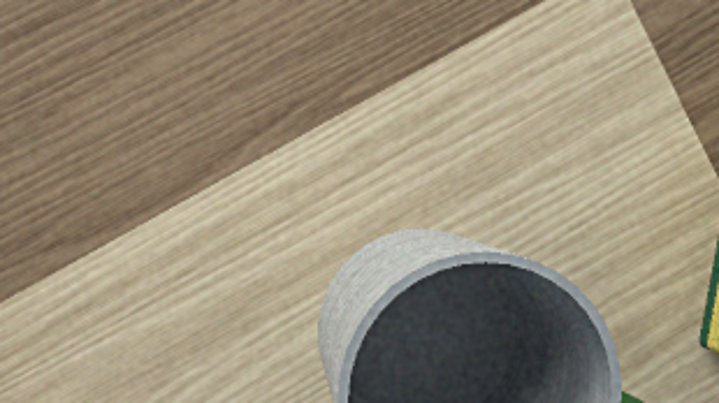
Question: How far is the mug at (465, 385) from where the picture was taken? No need to be exact.
Answer: 346 mm.

Question: What's the range from the camera to the spot at pixel (414, 93)? No need to be exact.
Answer: 344 mm.

Question: What's the depth of the spot at pixel (59, 68) in this frame? No need to be exact.
Answer: 331 mm.

Question: Tell me how far into the scene the spot at pixel (386, 72) sits, measured from the camera. No need to be exact.
Answer: 343 mm.

Question: Is the separation between the spot at pixel (393, 216) and the camera under 200 mm?
Answer: No.

Question: Distance, the spot at pixel (414, 93) to the mug at (465, 385)? No need to be exact.
Answer: 118 mm.

Question: Roughly how far is the spot at pixel (124, 114) from the spot at pixel (59, 68) in the actual scene? No need to be exact.
Answer: 29 mm.

Question: How far does the spot at pixel (534, 77) lie from the point of view of this shot? No need to be exact.
Answer: 349 mm.

